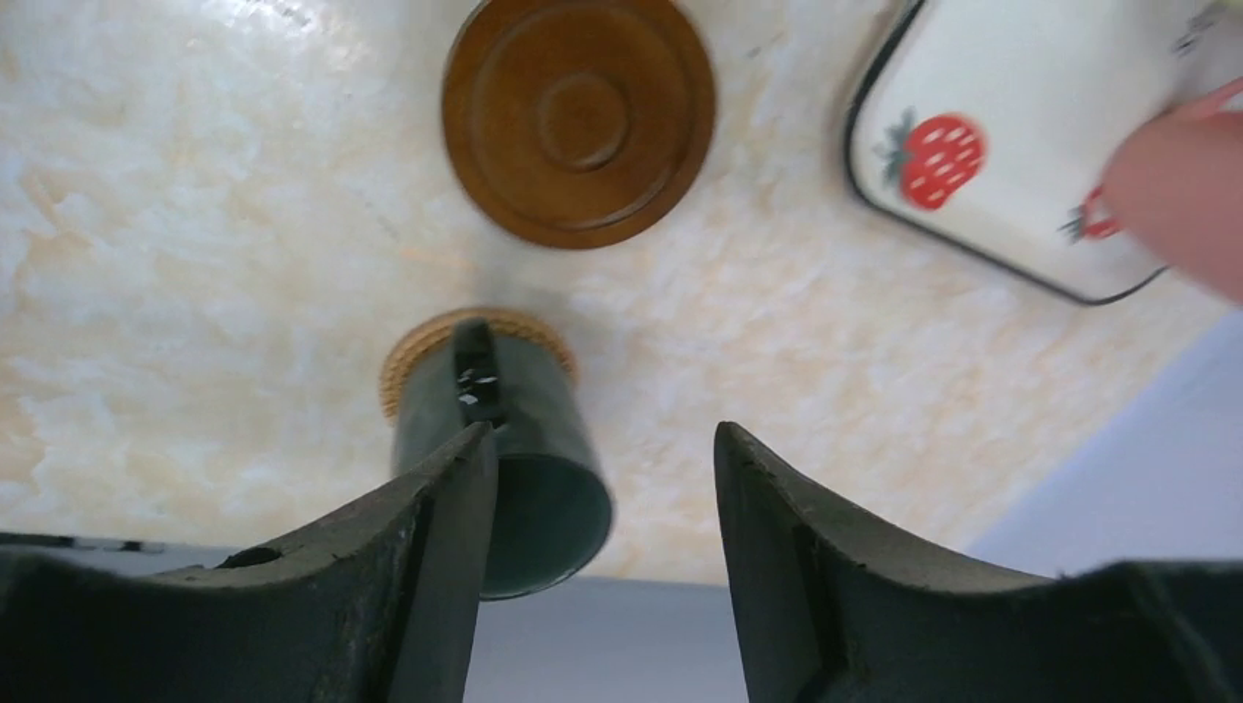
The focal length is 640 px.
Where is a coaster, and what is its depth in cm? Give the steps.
Position in the image: (581, 88)
Endpoints: (443, 124), (713, 124)
Apparent span = 713 - 443 = 270 px
Actual span ~ 10.8 cm
Distance from the camera = focal length * actual span / apparent span = 640 * 10.8 / 270 = 25.6 cm
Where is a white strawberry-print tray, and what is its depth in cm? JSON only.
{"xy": [1012, 87], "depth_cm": 29.4}
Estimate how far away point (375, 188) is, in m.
0.253
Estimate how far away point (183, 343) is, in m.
0.271
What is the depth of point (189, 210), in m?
0.240
